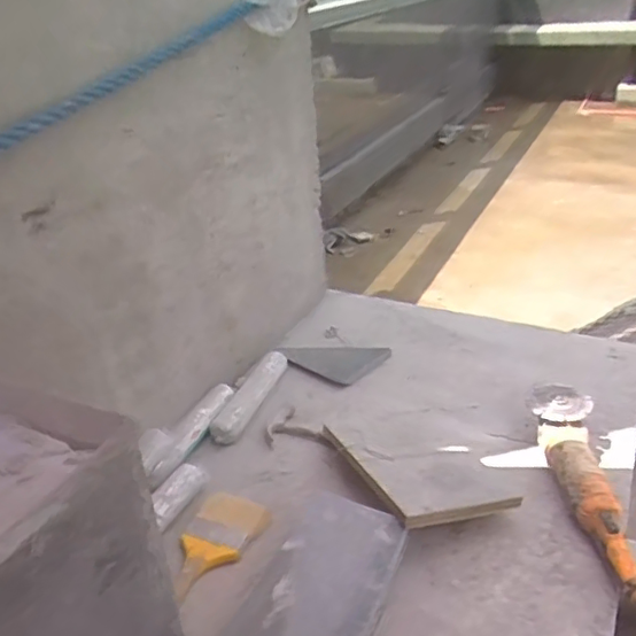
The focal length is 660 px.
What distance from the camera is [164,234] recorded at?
1.091 meters

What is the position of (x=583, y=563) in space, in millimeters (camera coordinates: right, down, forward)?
(379, 350, 943)

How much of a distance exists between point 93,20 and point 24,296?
367mm

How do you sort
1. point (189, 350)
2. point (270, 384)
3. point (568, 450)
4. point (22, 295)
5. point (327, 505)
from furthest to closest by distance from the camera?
point (270, 384) → point (189, 350) → point (568, 450) → point (327, 505) → point (22, 295)

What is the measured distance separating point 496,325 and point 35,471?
45.45 inches

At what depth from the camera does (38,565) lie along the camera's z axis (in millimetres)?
516

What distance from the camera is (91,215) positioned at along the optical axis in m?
0.942

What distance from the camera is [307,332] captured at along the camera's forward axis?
1.544 metres

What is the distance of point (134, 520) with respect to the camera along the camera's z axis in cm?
61.8

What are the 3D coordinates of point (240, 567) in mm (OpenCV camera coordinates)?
(-112, 360, 951)

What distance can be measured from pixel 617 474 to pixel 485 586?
1.106 feet

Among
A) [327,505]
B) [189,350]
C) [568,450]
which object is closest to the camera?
[327,505]

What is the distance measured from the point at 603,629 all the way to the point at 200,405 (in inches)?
28.87

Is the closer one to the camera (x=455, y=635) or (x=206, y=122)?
(x=455, y=635)

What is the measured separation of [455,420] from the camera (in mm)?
1232

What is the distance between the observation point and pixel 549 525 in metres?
1.004

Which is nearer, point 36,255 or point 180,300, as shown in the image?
point 36,255

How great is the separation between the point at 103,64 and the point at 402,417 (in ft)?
2.437

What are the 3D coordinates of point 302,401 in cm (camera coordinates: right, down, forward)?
(-3.2, 17.0, 135.1)

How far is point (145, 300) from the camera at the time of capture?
3.502 feet

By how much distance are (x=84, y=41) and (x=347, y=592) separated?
772 millimetres

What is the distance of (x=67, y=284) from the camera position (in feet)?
3.020

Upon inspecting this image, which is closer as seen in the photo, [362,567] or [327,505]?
[362,567]
